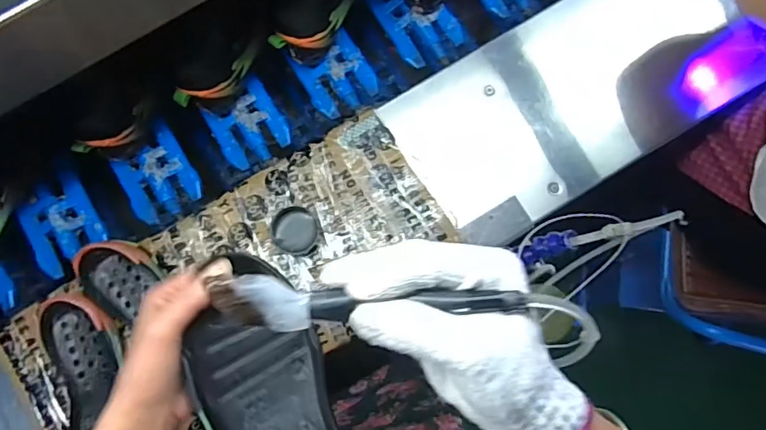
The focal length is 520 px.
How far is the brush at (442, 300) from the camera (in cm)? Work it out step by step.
Edges: (207, 287), (601, 335)
Physical span parallel to the image plane: about 20.9 cm
Apparent span = sqrt((601 - 207)^2 + (335 - 287)^2) = 397 px
Depth = focal length * physical span / apparent span = 520 * 20.9 / 397 = 27.4 cm
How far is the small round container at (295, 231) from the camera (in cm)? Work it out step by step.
Edges: (270, 231), (320, 231)
Physical span parallel to the image plane: about 6.3 cm
Apparent span = 320 - 270 = 50 px
Depth = focal length * physical span / apparent span = 520 * 6.3 / 50 = 65.5 cm
